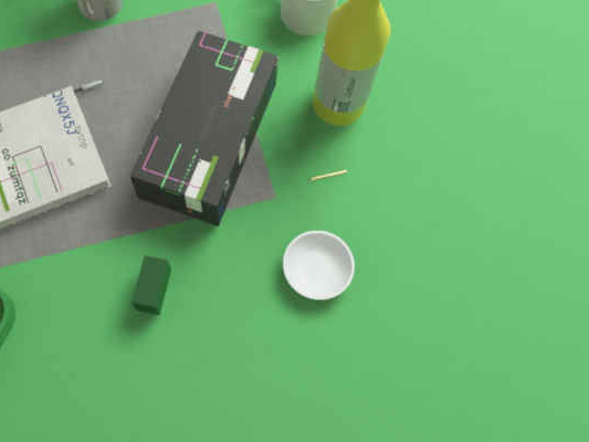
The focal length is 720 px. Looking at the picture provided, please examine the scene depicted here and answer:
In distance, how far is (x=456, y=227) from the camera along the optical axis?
988 mm

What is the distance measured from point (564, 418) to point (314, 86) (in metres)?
0.541

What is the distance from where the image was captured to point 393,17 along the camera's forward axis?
1.093 meters

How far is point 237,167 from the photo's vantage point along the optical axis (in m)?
0.941

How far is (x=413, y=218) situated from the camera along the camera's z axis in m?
0.988

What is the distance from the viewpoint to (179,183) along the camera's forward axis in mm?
894

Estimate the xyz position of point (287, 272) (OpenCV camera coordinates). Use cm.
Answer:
(-0.9, 6.6, 93.0)

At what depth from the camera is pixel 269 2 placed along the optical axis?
1.087m

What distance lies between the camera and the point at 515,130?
1.043 metres

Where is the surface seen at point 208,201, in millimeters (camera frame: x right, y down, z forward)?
(-107, -24, 889)

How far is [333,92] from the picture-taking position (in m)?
0.945
